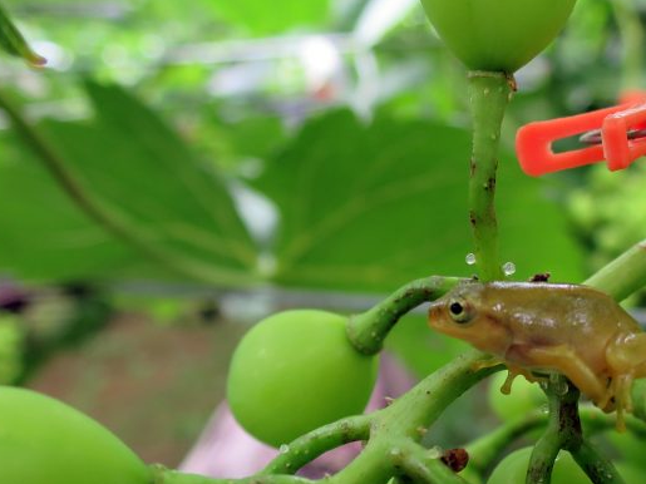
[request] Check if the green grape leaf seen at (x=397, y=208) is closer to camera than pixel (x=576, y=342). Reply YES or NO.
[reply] NO
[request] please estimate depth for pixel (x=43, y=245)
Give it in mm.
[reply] Around 306 millimeters
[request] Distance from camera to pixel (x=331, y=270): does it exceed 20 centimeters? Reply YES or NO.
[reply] YES
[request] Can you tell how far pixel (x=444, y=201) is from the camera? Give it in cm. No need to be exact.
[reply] Around 27 centimeters
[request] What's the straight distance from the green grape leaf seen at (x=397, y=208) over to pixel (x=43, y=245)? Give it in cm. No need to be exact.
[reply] Around 9 centimeters
